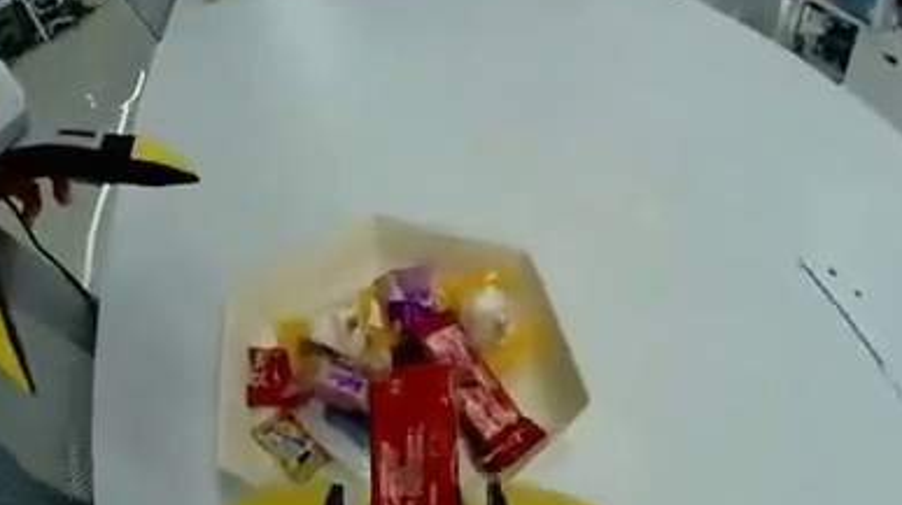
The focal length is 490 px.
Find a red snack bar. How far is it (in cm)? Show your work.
Pixel: (502, 436)
Opposite edges: (419, 333), (519, 459)
Size in pixels = sqrt((519 - 419)^2 + (459 - 333)^2) = 161 px
True size: about 8.8 cm
Depth = focal length * true size / size in pixels = 490 * 8.8 / 161 = 26.8 cm
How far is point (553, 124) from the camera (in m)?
0.488
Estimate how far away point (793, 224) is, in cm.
38.0
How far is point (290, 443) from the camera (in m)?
0.250
